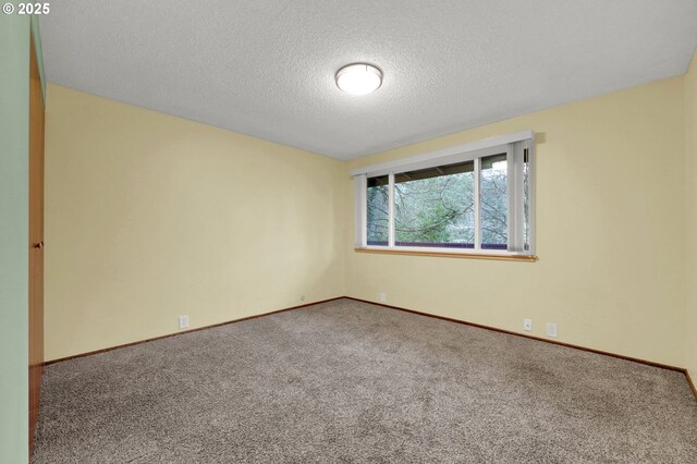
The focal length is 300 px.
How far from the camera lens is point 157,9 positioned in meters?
1.66

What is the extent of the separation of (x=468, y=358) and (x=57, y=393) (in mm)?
3049

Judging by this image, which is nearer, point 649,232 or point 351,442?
point 351,442

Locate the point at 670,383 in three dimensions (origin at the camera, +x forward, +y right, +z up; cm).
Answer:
(211, 230, -109)

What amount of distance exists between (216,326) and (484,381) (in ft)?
9.22

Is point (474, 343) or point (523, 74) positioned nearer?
point (523, 74)

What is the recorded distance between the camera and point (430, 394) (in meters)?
1.99

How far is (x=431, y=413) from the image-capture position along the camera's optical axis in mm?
1779

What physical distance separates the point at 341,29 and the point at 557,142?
236 cm

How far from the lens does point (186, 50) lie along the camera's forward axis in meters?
2.03

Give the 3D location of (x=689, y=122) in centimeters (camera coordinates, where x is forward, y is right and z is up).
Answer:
(217, 251, 80)

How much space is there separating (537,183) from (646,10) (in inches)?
60.9

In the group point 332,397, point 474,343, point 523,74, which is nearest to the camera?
point 332,397

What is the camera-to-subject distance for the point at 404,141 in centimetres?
399

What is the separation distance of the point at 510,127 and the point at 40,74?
4024 mm

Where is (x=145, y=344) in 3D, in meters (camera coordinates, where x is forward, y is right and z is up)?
(2.84, -1.95, -1.08)

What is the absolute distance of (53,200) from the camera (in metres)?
2.46

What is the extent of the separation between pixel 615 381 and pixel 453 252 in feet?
6.15

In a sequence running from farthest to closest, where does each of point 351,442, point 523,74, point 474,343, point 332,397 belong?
point 474,343 → point 523,74 → point 332,397 → point 351,442

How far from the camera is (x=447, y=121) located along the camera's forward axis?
3.29 metres

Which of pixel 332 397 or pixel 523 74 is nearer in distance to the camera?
pixel 332 397

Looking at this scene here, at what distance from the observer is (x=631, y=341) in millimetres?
2502

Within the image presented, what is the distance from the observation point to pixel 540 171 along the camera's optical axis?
9.75 feet
